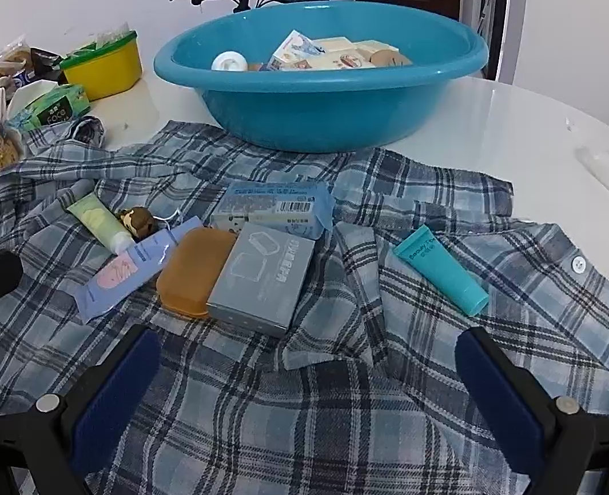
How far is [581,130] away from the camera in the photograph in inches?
13.19

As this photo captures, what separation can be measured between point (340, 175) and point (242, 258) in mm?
121

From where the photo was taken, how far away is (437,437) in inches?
5.36

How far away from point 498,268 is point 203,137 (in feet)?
0.99

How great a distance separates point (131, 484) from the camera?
0.14 m

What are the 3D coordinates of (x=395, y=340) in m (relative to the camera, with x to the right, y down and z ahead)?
(0.050, 0.052, 0.185)

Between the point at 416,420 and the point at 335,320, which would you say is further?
the point at 335,320

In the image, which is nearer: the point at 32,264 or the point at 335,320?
the point at 335,320

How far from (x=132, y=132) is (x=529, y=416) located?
0.46m

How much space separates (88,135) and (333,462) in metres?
0.42

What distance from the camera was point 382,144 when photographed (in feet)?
0.99

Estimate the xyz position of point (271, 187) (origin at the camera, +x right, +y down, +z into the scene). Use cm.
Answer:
(-2.4, -4.3, 24.6)

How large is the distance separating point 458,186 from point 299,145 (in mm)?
140

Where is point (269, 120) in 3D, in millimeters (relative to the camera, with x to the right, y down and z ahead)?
(-28, -101, 265)

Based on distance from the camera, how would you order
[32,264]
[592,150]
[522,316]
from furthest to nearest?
1. [592,150]
2. [32,264]
3. [522,316]

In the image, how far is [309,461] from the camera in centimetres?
14.4

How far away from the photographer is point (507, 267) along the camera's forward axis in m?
0.21

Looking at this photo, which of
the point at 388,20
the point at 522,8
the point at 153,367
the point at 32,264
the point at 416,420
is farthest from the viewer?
the point at 522,8

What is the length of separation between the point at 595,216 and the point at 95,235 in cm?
43.4

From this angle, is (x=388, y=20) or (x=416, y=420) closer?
(x=416, y=420)

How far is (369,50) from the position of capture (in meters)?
0.37

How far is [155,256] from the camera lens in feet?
0.74

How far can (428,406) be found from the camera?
0.522 feet
